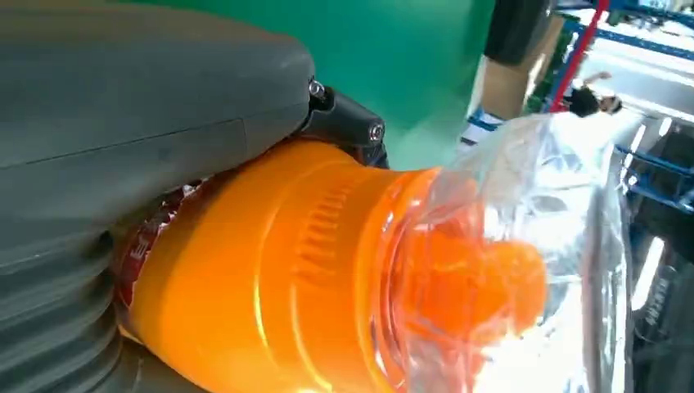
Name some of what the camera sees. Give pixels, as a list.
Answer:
- cap [491,286]

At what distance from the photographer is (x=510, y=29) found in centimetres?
77.7
